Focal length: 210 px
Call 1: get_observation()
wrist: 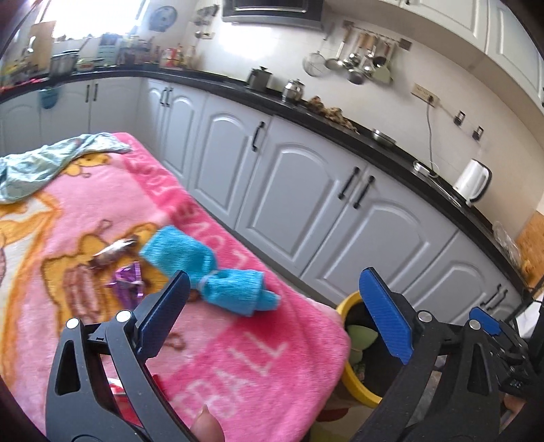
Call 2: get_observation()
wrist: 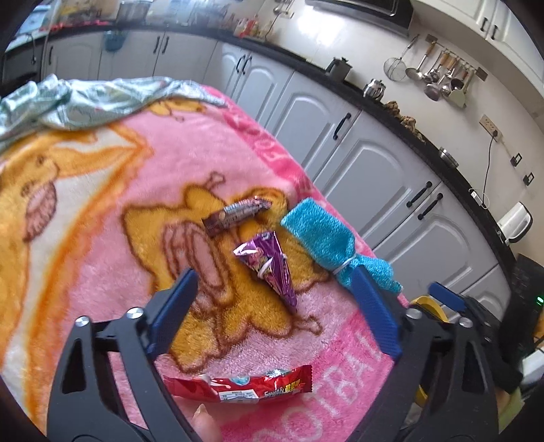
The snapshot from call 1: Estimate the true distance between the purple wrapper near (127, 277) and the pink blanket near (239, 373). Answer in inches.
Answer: 6.2 inches
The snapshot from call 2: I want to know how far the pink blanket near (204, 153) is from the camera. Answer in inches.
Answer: 11.2 inches
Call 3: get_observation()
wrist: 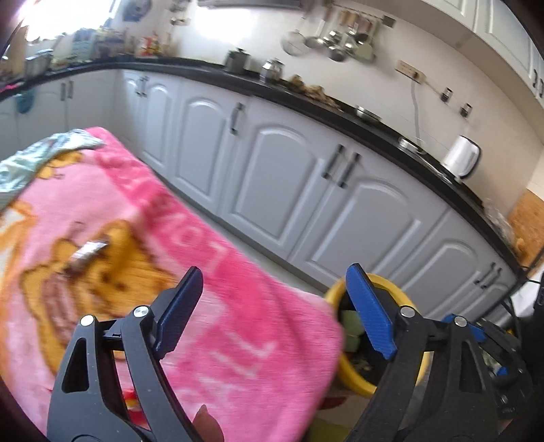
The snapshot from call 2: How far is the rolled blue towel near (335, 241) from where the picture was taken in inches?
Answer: 8.9 inches
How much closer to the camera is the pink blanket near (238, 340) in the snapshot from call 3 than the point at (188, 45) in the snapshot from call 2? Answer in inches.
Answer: 32.1 inches
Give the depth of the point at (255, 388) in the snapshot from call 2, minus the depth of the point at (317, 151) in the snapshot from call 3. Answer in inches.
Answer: -21.2 inches
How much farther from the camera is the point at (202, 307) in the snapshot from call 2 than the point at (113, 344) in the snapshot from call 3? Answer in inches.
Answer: 3.8 inches
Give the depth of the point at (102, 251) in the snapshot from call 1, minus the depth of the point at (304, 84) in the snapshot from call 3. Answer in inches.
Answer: -28.2 inches
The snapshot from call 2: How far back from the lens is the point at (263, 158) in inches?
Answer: 13.5 inches
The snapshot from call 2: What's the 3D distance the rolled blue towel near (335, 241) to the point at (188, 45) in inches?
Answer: 62.3 inches
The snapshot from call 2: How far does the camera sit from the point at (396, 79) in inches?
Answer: 35.3 inches
